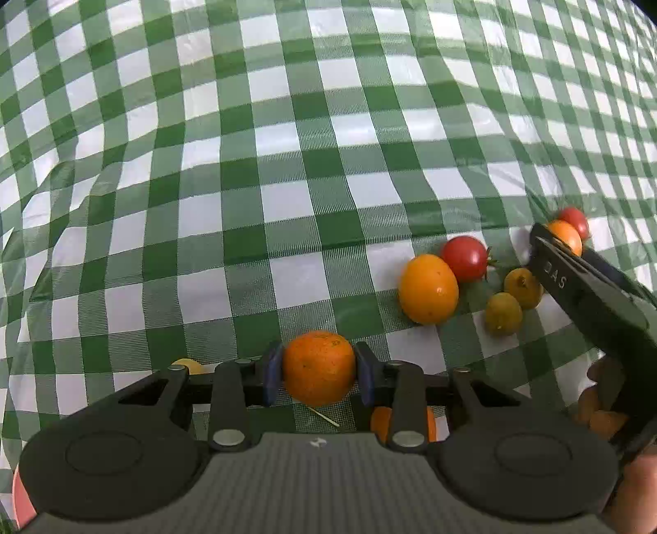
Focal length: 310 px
Is the spot at pixel 322,20 at less than 10 cm from the camera? Return a boolean.
Answer: false
Is the big orange tomato located at 428,288 at less than 40 cm from the camera? Return a boolean.
Answer: true
Is the spot at pixel 253,342 at less than 40 cm from the camera? Return a boolean.
Answer: true
Is the red tomato located at 465,258 at less than 7 cm from the camera? Return a boolean.
Answer: false
Is the small orange citrus fruit located at 318,367 at less than 20 cm from the camera? Return a boolean.
Answer: true
Is the green-checked cloth located at 287,164 at less than 8.6 cm from the camera? Return a boolean.
Answer: false
Estimate the distance between the camera and the spot at pixel 503,123.
Answer: 22.3 cm
